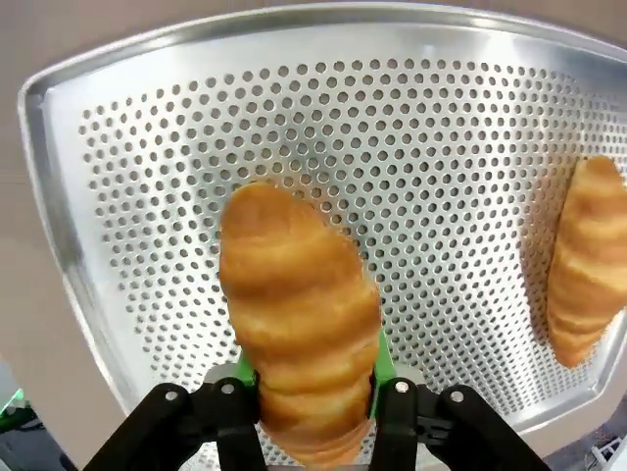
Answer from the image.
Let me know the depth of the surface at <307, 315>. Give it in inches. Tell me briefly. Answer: Seen from the camera, the surface at <307, 315> lies at a depth of 4.1 in.
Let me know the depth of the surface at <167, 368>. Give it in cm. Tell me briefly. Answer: The surface at <167, 368> appears at a camera distance of 19.3 cm.
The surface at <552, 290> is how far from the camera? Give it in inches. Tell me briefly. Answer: The surface at <552, 290> sits 7.2 in from the camera.
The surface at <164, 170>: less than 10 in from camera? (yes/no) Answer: yes
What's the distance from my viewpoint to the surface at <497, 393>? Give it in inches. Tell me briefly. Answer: The estimated depth of the surface at <497, 393> from the camera is 9.0 in.
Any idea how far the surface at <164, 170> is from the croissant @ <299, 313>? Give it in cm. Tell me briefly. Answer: The real-world distance between the surface at <164, 170> and the croissant @ <299, 313> is approximately 9.8 cm.
